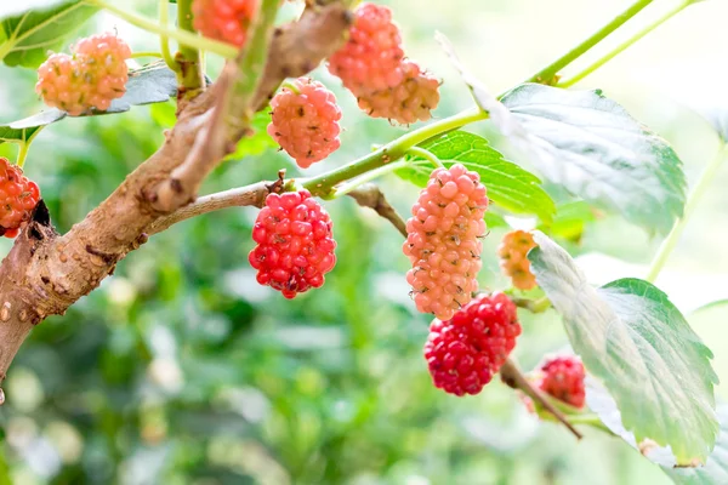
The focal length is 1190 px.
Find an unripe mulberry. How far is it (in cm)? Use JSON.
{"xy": [447, 240], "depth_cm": 20.3}
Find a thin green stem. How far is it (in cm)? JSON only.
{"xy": [388, 152], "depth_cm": 20.8}
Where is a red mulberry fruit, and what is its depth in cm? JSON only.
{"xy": [293, 243], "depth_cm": 19.8}
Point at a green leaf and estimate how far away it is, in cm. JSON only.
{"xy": [637, 353], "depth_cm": 19.4}
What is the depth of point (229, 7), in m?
0.15
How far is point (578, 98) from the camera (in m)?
0.19
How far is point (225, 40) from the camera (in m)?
0.16
